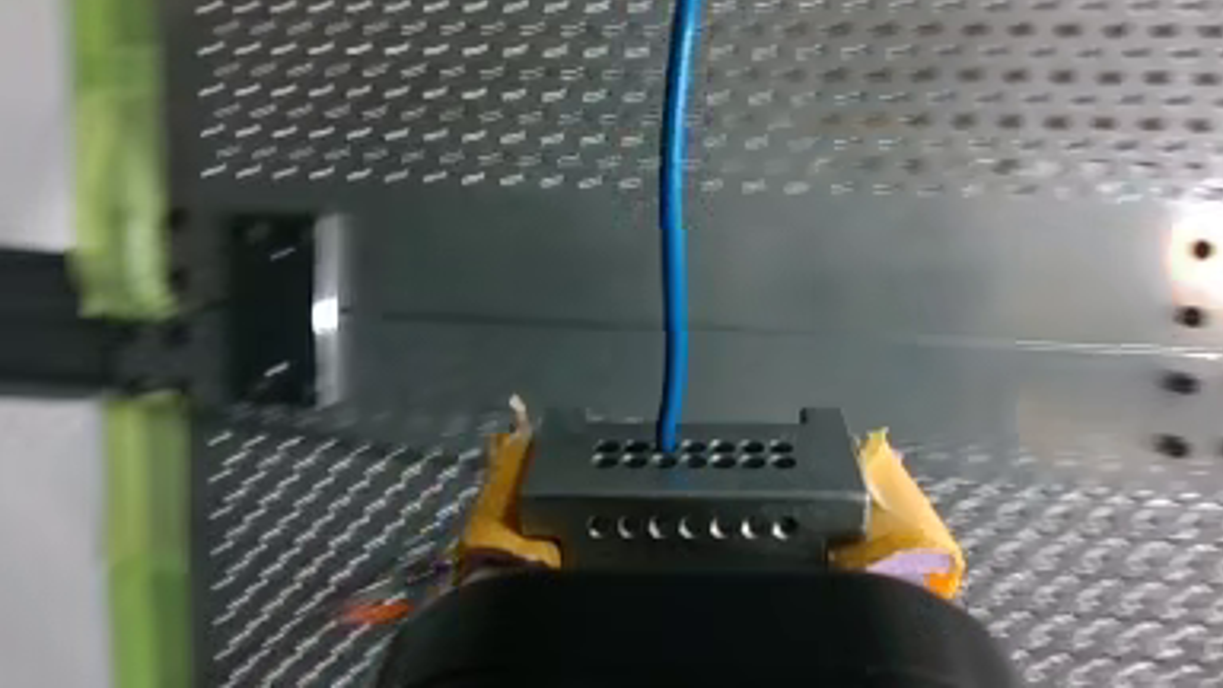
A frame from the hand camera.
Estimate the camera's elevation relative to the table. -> The camera is at 45.9 centimetres.
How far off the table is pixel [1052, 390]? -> Its height is 0.0 centimetres.
